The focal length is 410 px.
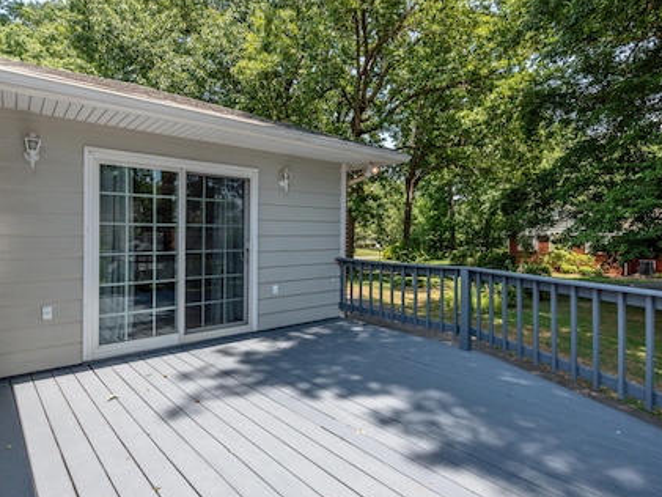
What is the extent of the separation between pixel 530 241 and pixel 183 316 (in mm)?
11033

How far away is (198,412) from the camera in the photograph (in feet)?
9.20

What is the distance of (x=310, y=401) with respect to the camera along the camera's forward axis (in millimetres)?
2981

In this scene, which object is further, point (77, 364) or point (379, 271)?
point (379, 271)

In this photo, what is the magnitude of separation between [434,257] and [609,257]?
9.52 metres

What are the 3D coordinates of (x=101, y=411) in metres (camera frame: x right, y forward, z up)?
(-1.55, 2.83, -1.09)

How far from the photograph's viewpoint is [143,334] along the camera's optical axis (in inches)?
162

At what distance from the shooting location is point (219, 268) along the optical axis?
4622 mm

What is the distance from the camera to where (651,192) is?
17.0 ft

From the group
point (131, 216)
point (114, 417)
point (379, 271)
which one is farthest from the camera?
point (379, 271)

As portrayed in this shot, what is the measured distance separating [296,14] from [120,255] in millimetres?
7203

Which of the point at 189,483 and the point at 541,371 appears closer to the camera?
the point at 189,483

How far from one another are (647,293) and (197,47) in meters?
10.0

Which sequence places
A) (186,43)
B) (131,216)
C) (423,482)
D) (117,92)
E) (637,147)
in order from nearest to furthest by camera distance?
1. (423,482)
2. (117,92)
3. (131,216)
4. (637,147)
5. (186,43)

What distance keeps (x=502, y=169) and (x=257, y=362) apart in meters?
8.57

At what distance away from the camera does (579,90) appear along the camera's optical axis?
6.43 meters

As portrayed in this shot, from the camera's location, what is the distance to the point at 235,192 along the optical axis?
4680mm

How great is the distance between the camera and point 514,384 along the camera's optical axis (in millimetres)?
3275

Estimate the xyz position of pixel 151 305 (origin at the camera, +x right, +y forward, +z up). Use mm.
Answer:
(-1787, 4134, -564)

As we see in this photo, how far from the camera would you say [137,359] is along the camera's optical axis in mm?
3878

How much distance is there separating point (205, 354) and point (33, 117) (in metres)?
2.54

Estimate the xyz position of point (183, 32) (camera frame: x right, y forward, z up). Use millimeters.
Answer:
(-3995, 10873, 5861)
